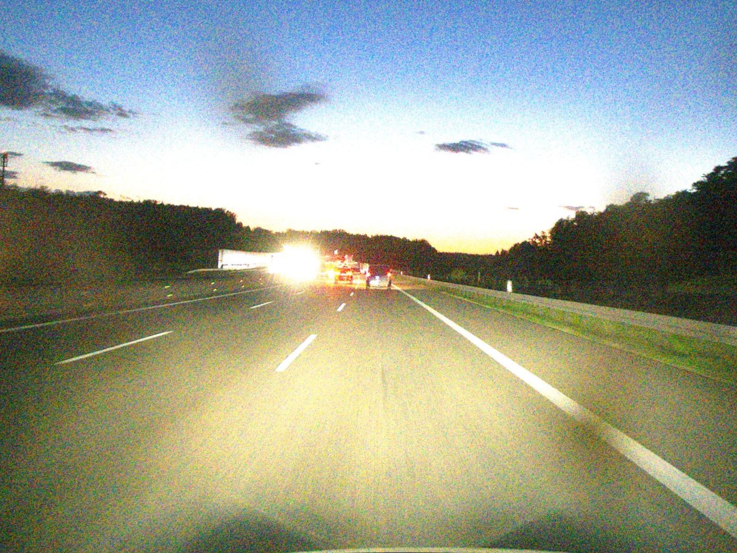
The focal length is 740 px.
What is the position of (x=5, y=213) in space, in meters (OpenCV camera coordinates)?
(-33.22, -5.53, 69.59)

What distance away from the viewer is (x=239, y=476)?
5675mm

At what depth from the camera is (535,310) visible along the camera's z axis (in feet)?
96.5

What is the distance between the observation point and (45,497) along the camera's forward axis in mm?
5122

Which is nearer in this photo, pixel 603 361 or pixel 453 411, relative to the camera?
pixel 453 411

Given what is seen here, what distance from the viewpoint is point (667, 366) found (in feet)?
42.3

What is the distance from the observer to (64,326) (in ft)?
63.1

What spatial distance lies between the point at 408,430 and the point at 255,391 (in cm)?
285

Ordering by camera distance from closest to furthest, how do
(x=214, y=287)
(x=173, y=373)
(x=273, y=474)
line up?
1. (x=273, y=474)
2. (x=173, y=373)
3. (x=214, y=287)

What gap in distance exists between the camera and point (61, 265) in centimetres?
7697

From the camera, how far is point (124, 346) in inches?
580

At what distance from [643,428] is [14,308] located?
19.0m

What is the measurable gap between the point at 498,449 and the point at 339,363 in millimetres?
6413

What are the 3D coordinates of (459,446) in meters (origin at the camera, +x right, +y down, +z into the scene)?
(0.82, 1.46, 6.66)

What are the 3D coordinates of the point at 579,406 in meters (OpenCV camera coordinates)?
(2.53, 1.48, 8.82)

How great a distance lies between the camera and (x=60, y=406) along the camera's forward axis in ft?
27.3

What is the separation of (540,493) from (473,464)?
839mm

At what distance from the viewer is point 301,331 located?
63.2 ft

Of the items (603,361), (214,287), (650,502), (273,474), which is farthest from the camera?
(214,287)

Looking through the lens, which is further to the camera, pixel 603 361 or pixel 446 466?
pixel 603 361

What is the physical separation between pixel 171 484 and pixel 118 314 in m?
20.4

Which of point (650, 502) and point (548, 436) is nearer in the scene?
point (650, 502)

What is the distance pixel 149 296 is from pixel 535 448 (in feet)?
96.5
